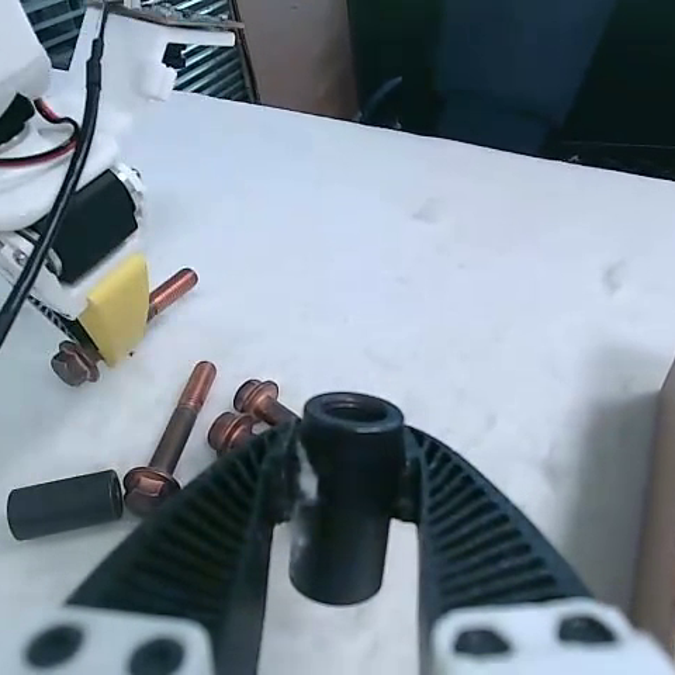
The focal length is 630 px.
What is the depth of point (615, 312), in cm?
31.2
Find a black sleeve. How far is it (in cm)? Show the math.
Pixel: (343, 492)
Edges: (298, 495), (398, 503)
Apparent span = √((398 − 298)² + (503 − 495)²) = 100 px
Actual span ≈ 2.0 cm
Distance from the camera = focal length × actual span / apparent span = 630 × 2.0 / 100 = 12.6 cm
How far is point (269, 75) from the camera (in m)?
1.497
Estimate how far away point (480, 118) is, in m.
0.537
